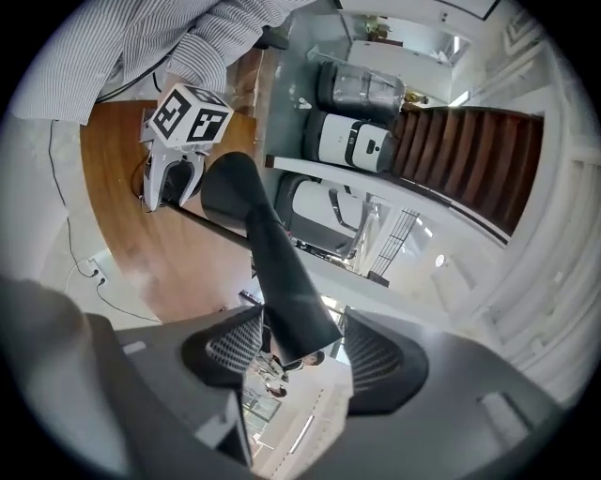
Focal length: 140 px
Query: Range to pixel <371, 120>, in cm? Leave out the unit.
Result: 171.1
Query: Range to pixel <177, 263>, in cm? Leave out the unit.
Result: 45.0
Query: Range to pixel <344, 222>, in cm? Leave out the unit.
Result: 145.2
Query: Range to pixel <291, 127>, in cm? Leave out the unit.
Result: 129.8
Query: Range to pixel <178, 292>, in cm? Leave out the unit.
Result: 48.3
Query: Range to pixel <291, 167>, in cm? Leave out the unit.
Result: 117.5
